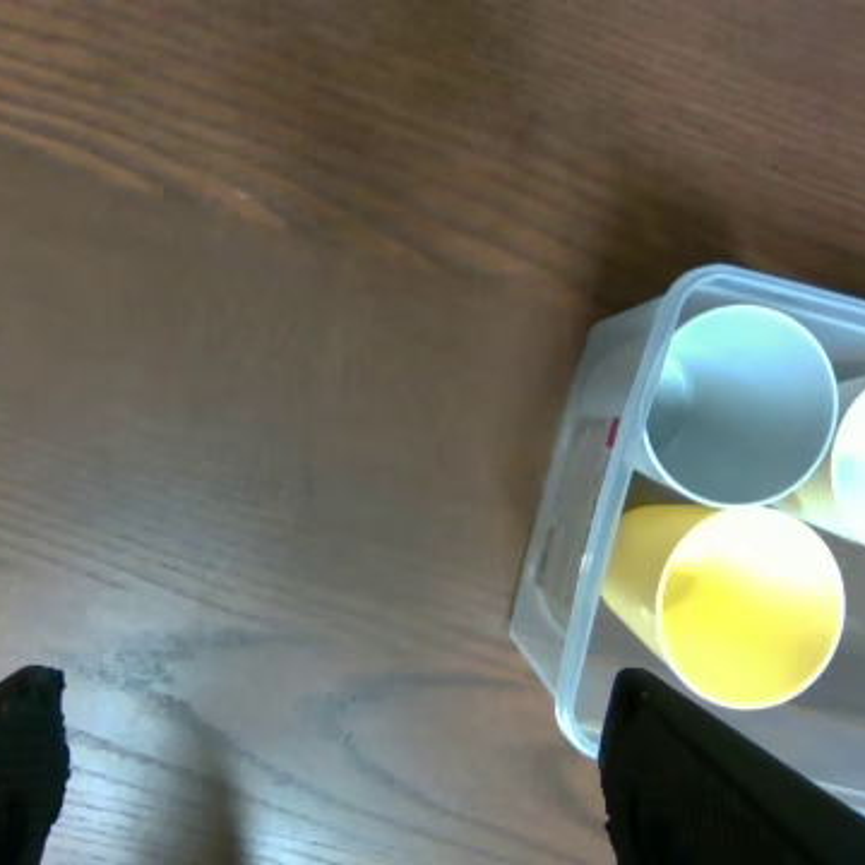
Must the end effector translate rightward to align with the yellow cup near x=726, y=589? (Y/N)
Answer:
Y
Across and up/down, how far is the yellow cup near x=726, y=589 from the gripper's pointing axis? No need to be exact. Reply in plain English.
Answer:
Aligning the claw with the yellow cup near x=726, y=589 in the gripper's own frame takes 17 cm right and 13 cm down.
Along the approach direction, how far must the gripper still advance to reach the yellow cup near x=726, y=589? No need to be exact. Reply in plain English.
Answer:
For the fingertips to be even with the yellow cup near x=726, y=589, the arm must advance 19 cm.
